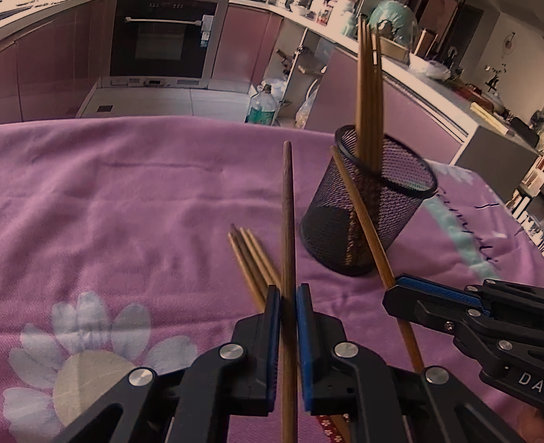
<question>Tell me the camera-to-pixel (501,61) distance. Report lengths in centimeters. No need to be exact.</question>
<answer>Pixel (501,61) sits about 311 centimetres away.</answer>
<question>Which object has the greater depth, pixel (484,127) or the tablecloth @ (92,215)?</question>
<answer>The more distant is pixel (484,127).</answer>
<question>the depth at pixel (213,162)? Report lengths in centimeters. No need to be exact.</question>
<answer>Somewhere near 30 centimetres.</answer>
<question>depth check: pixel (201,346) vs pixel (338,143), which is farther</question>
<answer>Pixel (338,143) is farther.</answer>
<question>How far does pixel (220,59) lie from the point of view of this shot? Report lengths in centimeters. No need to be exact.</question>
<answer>Around 204 centimetres.</answer>
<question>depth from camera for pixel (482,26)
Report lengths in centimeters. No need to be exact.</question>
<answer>Approximately 276 centimetres.</answer>
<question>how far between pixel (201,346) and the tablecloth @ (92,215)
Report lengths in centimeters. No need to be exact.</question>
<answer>~14 centimetres</answer>
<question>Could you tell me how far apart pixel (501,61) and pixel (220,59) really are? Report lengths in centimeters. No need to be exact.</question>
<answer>Close to 440 centimetres.</answer>
